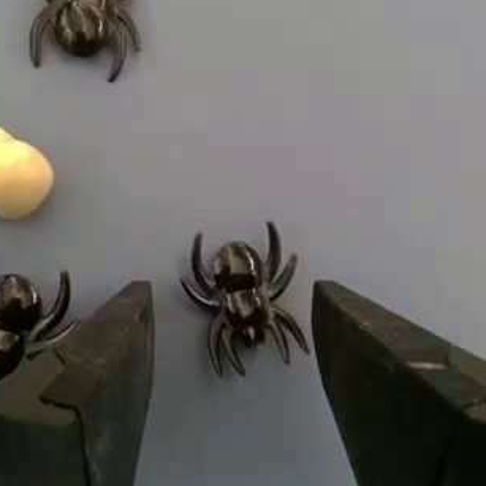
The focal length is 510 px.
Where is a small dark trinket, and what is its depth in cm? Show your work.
Position in the image: (89, 19)
Opposite edges: (44, 9), (134, 25)
Apparent size = √((134 − 44)² + (25 − 9)²) = 91 px
Real size ≈ 2.0 cm
Distance from the camera = focal length × real size / apparent size = 510 × 2.0 / 91 = 11.2 cm
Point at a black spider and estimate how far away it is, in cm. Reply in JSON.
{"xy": [236, 296], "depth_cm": 10.9}
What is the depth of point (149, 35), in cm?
12.1
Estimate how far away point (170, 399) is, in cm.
10.5
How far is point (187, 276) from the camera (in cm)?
11.1
